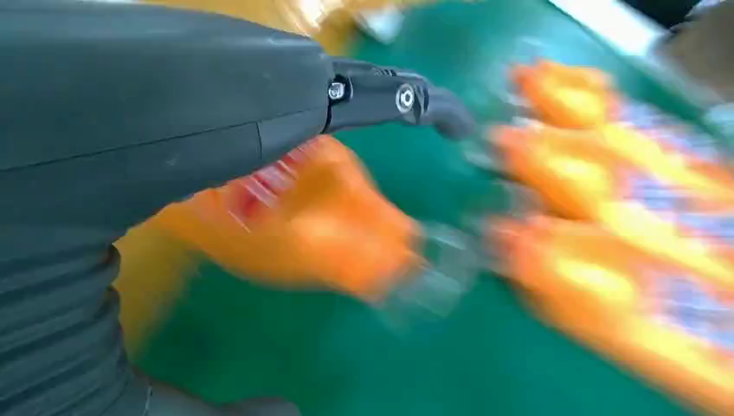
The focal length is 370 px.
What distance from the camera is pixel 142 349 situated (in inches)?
7.41

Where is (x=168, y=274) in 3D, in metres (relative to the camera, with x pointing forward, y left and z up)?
(0.202, 0.113, -0.035)

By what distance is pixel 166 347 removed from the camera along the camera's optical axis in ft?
0.626

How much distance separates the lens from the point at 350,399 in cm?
19.8

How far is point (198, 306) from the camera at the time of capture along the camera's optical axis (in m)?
0.203

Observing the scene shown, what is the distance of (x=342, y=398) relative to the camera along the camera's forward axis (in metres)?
0.197

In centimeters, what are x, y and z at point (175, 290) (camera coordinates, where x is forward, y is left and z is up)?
(20.2, 10.9, -4.4)

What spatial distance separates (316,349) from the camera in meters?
0.206

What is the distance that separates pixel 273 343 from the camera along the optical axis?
201 mm

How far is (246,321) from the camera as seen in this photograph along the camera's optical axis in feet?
0.669

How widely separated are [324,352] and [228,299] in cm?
6.1

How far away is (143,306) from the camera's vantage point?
0.628 feet

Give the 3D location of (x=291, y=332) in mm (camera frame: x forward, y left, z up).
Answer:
(207, 46, -68)
